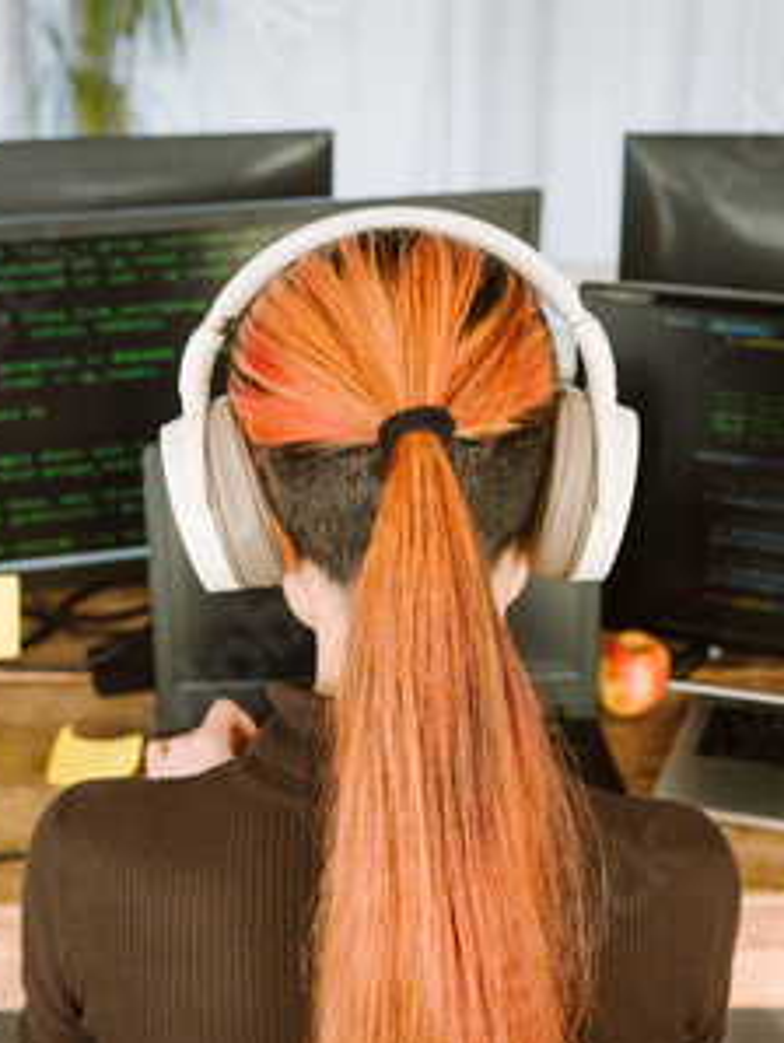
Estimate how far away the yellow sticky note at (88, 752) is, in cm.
125.1
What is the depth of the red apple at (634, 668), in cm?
131.1
